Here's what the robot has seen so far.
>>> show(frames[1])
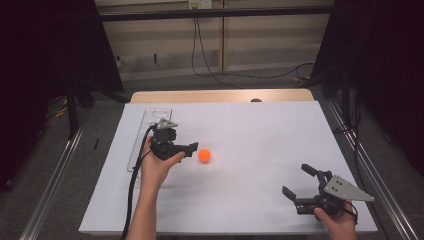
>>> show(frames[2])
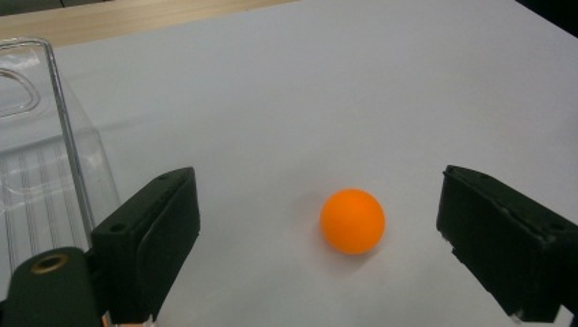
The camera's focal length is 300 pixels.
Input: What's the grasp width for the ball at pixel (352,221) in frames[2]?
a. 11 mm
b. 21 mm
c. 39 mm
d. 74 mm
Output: c
